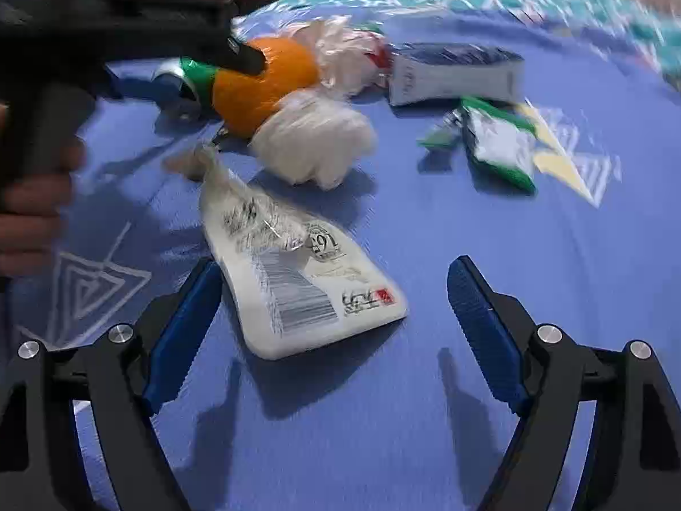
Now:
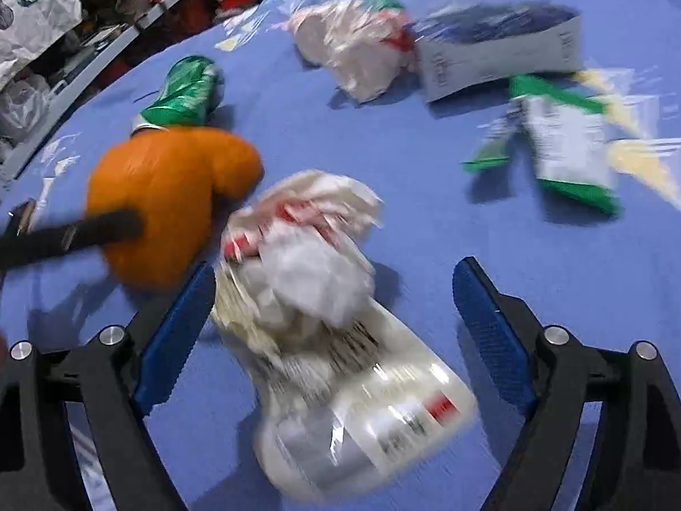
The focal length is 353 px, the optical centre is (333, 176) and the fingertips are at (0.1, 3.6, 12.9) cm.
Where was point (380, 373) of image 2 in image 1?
[339, 263]
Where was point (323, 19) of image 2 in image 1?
[321, 27]
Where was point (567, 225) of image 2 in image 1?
[494, 196]
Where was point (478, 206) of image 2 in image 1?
[426, 174]
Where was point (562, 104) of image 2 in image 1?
[502, 119]
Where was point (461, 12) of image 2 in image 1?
[433, 44]
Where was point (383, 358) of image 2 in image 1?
[342, 256]
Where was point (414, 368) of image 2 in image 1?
[365, 268]
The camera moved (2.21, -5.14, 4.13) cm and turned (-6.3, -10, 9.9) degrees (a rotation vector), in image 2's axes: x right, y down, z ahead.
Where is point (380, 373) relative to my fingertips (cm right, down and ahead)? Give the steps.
In image 1: (339, 263)
Lens distortion: too large to triangulate
Estimated depth: about 11.1 cm
Right of the camera: about 1.7 cm
Down from the camera: about 7.0 cm
Offset = (right, down, depth) - fingertips = (1.7, 7.0, 11.1) - (0.1, 3.6, 12.9) = (1.6, 3.4, -1.8) cm
Between the fingers? no
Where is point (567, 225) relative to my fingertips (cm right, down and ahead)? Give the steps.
In image 1: (494, 196)
Lens distortion: too large to triangulate
Estimated depth: about 13.6 cm
Right of the camera: about 10.8 cm
Down from the camera: about 2.2 cm
Offset = (right, down, depth) - fingertips = (10.8, 2.2, 13.6) - (0.1, 3.6, 12.9) = (10.7, -1.4, 0.7) cm
Between the fingers? no
